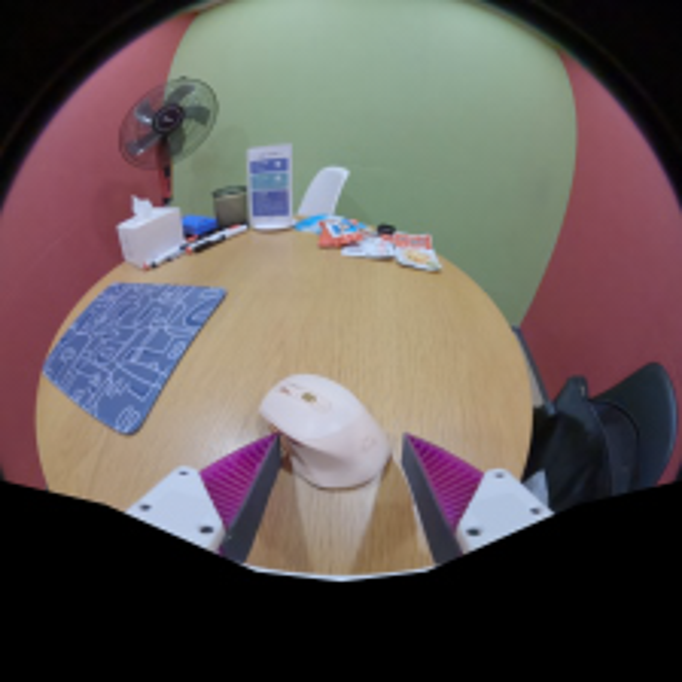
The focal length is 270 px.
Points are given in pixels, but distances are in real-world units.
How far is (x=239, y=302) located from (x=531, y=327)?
68.33 inches

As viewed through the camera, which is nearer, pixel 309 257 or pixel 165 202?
pixel 309 257

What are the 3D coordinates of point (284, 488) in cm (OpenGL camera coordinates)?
(-4.3, -11.2, -17.6)

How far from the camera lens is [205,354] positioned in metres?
0.267

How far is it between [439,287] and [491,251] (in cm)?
114.6

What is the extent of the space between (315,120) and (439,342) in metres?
1.233

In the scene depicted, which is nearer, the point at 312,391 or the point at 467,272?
the point at 312,391

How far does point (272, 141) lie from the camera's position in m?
1.012

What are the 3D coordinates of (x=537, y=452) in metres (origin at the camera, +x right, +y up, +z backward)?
(0.344, -0.197, -0.338)

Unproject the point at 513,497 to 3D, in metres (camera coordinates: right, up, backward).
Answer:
(0.066, -0.061, -0.072)

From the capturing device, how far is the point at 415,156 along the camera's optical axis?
1.000 meters

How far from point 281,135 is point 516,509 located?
1451mm

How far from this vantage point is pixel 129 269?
418mm

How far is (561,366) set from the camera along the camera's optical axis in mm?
1070

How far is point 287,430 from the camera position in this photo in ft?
0.580

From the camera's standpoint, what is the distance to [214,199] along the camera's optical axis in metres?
0.506

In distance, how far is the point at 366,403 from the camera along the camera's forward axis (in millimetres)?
241

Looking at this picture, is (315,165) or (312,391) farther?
(315,165)

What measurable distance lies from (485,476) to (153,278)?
20.90 inches

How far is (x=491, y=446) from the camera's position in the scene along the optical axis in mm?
209

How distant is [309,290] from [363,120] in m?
1.094

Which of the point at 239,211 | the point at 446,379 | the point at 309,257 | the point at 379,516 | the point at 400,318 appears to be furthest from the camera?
the point at 239,211

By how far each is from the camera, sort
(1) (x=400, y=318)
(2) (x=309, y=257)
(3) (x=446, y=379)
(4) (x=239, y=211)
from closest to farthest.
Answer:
(3) (x=446, y=379) → (1) (x=400, y=318) → (2) (x=309, y=257) → (4) (x=239, y=211)
